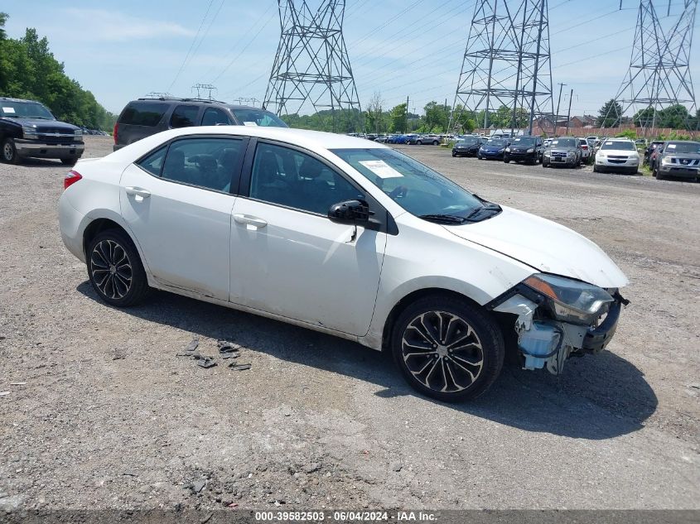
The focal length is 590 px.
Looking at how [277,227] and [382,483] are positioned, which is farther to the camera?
[277,227]

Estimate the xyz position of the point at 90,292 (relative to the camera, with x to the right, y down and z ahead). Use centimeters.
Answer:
(-252, 30, 577)

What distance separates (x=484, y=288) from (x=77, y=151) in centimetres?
1712

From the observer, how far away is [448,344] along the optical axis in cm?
382

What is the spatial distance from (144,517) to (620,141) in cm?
3204

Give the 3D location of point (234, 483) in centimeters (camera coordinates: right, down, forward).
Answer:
(-58, 111, 297)

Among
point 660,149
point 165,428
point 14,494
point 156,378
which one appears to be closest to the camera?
point 14,494

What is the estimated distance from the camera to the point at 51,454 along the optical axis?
10.2ft

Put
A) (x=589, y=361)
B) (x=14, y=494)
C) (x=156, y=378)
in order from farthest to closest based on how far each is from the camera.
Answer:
(x=589, y=361) → (x=156, y=378) → (x=14, y=494)

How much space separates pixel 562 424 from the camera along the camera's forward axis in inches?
148

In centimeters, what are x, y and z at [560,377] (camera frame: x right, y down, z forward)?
(159, 88, 447)

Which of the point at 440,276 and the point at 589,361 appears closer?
the point at 440,276

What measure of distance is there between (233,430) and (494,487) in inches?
58.6

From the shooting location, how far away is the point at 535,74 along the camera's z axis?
2410 inches

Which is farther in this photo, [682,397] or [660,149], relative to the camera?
[660,149]

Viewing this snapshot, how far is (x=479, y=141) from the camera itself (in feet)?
141

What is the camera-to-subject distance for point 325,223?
4184mm

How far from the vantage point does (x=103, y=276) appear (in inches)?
210

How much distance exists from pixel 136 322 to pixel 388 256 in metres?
2.43

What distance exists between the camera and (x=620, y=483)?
313cm

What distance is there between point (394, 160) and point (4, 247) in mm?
5342

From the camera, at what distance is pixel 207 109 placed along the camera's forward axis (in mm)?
13188

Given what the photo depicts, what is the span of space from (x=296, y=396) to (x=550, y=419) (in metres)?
1.65
